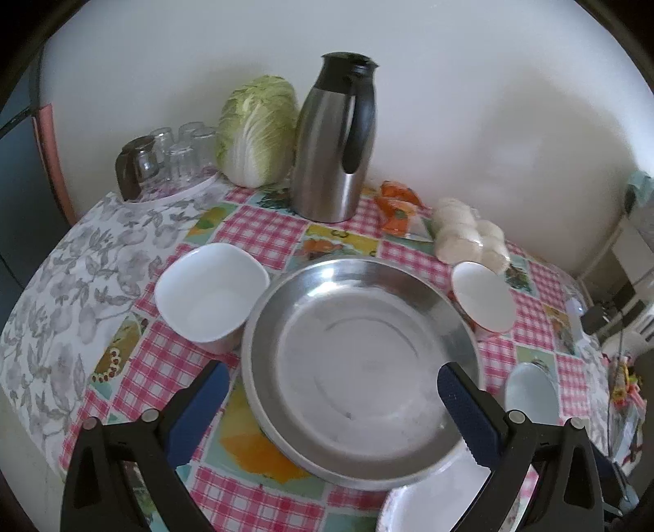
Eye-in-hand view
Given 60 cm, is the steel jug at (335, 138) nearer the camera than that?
yes
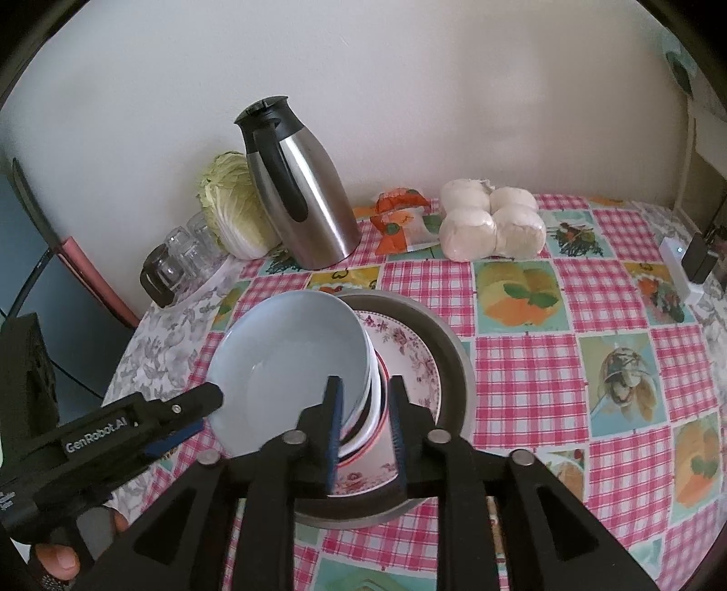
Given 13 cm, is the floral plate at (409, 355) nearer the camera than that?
no
